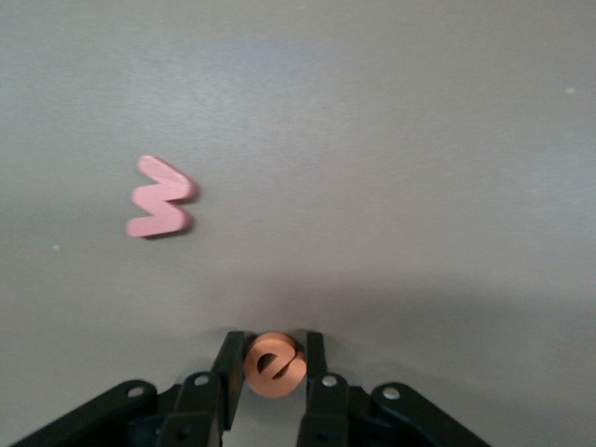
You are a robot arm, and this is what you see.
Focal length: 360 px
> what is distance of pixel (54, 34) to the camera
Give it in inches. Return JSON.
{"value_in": 6}
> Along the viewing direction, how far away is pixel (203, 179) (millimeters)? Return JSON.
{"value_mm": 161}
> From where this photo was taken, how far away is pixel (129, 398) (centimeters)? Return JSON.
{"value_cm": 11}
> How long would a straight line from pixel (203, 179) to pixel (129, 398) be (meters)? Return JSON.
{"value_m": 0.09}
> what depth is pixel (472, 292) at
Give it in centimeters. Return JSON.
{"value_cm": 16}
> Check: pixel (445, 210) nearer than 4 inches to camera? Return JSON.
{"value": false}
